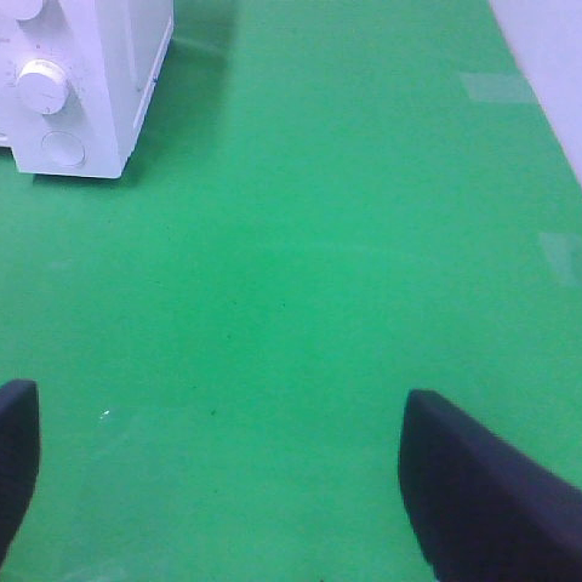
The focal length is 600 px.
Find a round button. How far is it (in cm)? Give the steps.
Position in the image: (41, 84)
Endpoints: (31, 110), (54, 64)
Apparent span = √((54 - 31)² + (110 - 64)²) = 51 px
Real span ≈ 3.9 cm
Distance from the camera = focal length · real span / apparent span = 600 · 3.9 / 51 = 45.9 cm
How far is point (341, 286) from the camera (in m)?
0.467
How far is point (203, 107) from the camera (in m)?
0.625
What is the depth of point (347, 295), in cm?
46.1
